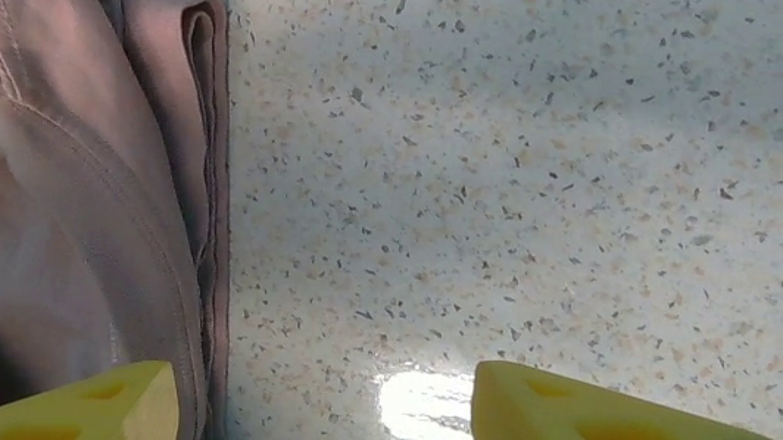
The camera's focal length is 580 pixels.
how far sideways is the pink cloth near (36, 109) from the tool tip
[cm]
That's 8.2cm to the left.
How far must the jaws travel forward to reach the level of the pink cloth? [cm]
Approximately 8.9cm.
